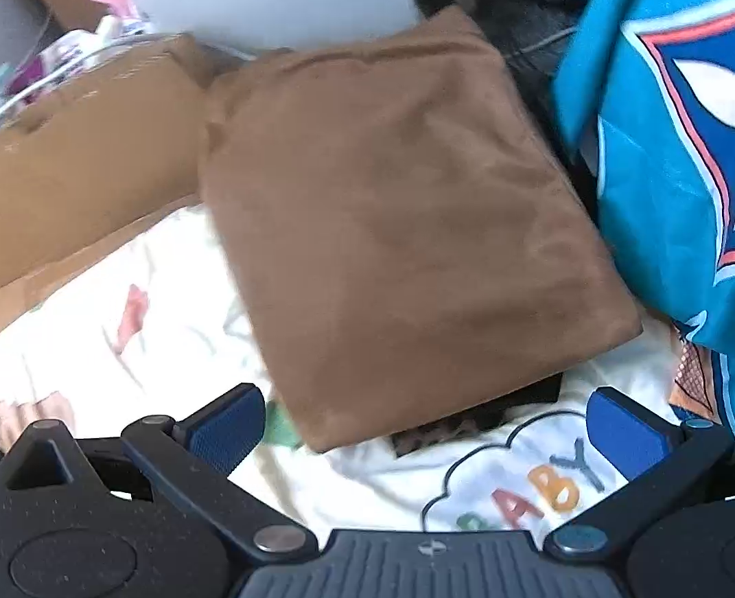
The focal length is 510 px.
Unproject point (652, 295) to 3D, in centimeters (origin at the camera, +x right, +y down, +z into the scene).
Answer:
(23.5, -0.1, 37.3)

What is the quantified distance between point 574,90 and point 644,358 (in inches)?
9.40

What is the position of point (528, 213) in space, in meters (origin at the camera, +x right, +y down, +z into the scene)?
(0.122, -0.065, 0.368)

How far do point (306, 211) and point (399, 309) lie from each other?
107 millimetres

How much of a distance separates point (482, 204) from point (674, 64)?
179 mm

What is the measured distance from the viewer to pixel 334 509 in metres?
0.41

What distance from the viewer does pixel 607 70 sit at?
0.32m

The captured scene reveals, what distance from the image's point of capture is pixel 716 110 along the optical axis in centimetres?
22.6

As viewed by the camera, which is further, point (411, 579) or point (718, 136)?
point (718, 136)

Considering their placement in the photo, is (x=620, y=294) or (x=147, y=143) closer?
(x=620, y=294)

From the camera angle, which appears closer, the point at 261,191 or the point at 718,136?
the point at 718,136

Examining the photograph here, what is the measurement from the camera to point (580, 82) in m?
0.35

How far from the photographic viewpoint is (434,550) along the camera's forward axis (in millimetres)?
58

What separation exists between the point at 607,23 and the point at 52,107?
505mm

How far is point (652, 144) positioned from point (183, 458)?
347mm

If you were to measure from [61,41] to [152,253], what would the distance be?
11.20 inches

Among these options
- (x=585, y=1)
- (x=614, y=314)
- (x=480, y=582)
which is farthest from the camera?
(x=585, y=1)

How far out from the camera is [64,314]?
57.8 cm

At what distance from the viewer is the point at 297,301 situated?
385mm

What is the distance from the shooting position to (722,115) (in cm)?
22.3

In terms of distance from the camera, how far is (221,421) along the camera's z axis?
0.11 metres

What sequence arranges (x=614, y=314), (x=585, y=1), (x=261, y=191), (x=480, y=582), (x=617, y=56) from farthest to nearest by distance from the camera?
(x=585, y=1)
(x=261, y=191)
(x=614, y=314)
(x=617, y=56)
(x=480, y=582)

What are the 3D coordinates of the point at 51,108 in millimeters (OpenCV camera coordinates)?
(-329, -183, 414)
